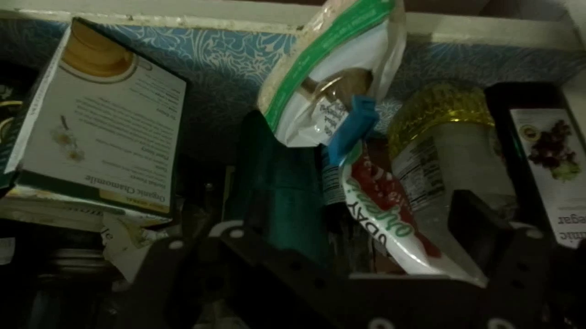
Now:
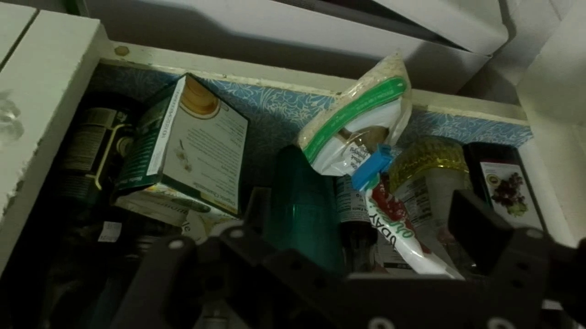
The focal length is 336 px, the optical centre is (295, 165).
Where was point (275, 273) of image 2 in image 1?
on the gripper
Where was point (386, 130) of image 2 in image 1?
[368, 73]
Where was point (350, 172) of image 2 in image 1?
[325, 141]
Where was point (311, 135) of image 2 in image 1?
[271, 93]
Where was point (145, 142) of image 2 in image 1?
[14, 123]
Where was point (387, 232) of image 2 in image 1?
[373, 228]
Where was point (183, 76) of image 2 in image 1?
[69, 24]
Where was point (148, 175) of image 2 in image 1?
[5, 173]
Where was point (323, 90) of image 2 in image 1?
[277, 25]
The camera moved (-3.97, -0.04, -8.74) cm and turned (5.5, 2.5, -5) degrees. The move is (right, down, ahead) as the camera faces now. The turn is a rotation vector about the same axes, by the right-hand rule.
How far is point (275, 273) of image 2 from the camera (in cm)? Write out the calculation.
Same point in image 1: it moves with the camera, so can't triangulate
Depth by eye ≈ 8.8 cm
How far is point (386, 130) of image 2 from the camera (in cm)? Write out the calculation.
Same point in image 1: (368, 73)
Lens distortion: small
With the camera's turn undone = (368, 73) rotated by (-5.5, -2.5, 5) degrees = (358, 113)
Shift in x = 358 − 386 = -28 px
Pixels from centre = 358 − 295 = 63 px
Depth = (focal length × move right − pixels from centre × move ahead) / shift = (336 × (-3.97) − 63 × (-8.74)) / (-28) = (-1333.92 − (-550.62)) / (-28) = -783.3 / (-28) = 28.0 cm
